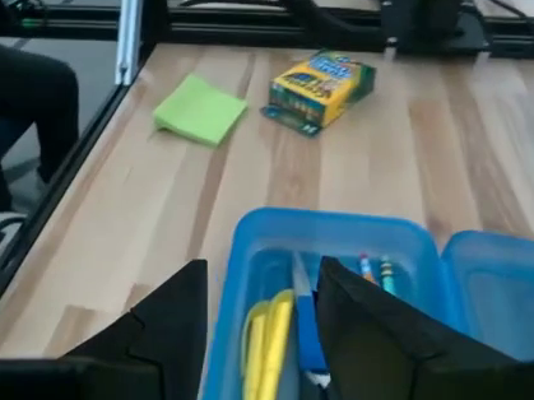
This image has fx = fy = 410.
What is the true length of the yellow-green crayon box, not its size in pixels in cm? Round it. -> around 11 cm
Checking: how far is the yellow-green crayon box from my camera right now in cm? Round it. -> around 43 cm
